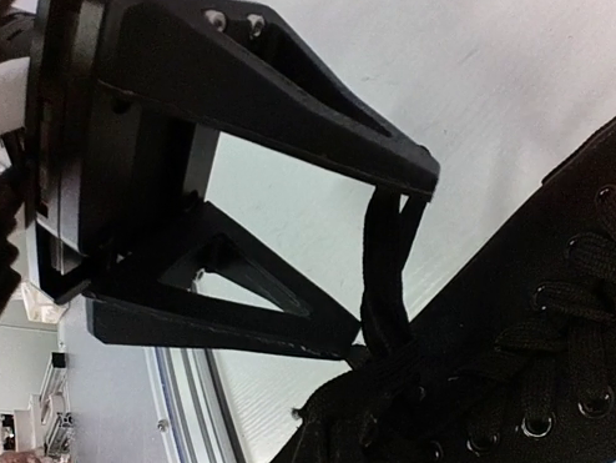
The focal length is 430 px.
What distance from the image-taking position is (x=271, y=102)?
0.08m

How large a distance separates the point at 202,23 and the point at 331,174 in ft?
0.55

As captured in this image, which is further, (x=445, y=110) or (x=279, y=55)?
(x=445, y=110)

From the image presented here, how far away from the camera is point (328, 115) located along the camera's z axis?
0.09 m

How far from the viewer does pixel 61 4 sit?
79 millimetres

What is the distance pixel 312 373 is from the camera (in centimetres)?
22.8

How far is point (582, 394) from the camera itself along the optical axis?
85 mm

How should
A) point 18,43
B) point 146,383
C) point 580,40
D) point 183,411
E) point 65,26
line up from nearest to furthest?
point 65,26
point 18,43
point 580,40
point 183,411
point 146,383

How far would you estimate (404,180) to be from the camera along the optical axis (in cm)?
9.4

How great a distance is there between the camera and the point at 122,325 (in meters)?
0.11

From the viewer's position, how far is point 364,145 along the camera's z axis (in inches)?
3.54

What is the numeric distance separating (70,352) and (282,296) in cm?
69.7

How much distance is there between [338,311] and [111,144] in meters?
0.08

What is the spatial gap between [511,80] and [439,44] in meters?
0.05

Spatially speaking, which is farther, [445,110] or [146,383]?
[146,383]

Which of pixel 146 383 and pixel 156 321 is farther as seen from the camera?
pixel 146 383

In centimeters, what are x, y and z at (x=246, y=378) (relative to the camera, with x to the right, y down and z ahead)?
(-4.2, 9.8, 27.4)

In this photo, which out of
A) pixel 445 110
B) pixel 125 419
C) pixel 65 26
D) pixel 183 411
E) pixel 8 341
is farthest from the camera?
pixel 8 341

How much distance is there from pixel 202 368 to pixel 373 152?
0.26 m

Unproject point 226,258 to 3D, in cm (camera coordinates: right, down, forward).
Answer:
(-2.9, 1.0, 15.0)

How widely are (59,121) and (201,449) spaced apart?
0.885 feet

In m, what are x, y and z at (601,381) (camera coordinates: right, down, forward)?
(0.070, 0.037, 0.083)

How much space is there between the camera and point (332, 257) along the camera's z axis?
23.1 centimetres
